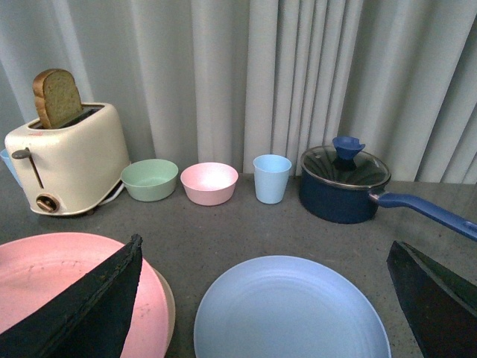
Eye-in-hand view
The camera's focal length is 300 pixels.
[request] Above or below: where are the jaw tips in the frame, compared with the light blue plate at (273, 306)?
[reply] In the frame, the jaw tips are above the light blue plate at (273, 306).
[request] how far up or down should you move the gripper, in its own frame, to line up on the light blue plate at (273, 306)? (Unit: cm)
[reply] In the gripper frame, the vertical correction needed to align with the light blue plate at (273, 306) is 26.7 centimetres down.
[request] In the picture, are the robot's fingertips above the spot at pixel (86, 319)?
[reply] Yes.
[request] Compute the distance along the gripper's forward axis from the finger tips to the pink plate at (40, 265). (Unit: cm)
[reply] The approach depth from the fingertips to the pink plate at (40, 265) is about 19.2 centimetres.
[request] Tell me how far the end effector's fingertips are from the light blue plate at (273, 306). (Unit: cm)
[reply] The distance from the fingertips to the light blue plate at (273, 306) is 32.5 centimetres.
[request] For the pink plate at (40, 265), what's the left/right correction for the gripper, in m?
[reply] The off-center distance of the pink plate at (40, 265) from the gripper centerline is 0.259 metres to the left.
